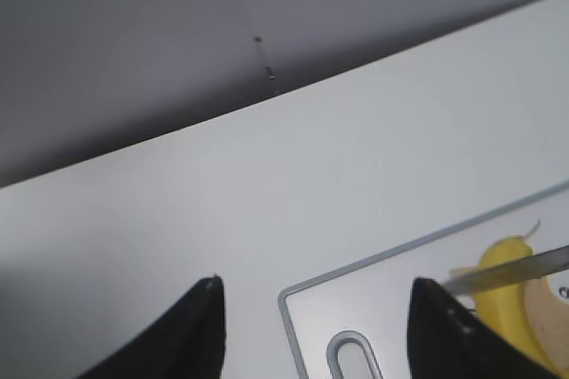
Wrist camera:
- What lateral correction lines the TCP up with the blade at (534, 267)?
A. 19 centimeters right B. 19 centimeters left
- A.
- How far away from the viewer does the blade at (534, 267) sit?
A. 28 centimeters B. 41 centimeters
- B.
